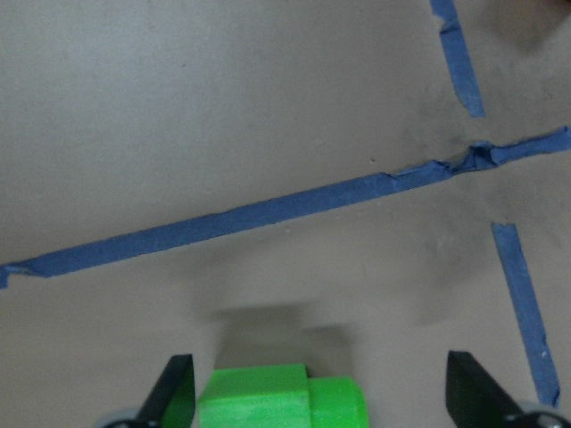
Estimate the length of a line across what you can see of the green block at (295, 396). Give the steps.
Real size: about 5.7 cm
Edges: (201, 396), (362, 396)
Size in the image = 362 - 201 = 161 px
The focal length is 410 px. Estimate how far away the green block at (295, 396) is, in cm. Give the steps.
Distance = focal length * real size / size in the image = 410 * 5.7 / 161 = 14.5 cm
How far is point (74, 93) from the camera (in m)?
0.18
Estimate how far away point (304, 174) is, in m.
0.18
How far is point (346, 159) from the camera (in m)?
0.18
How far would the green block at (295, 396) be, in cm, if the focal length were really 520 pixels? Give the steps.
Distance = focal length * real size / size in the image = 520 * 5.7 / 161 = 18.4 cm
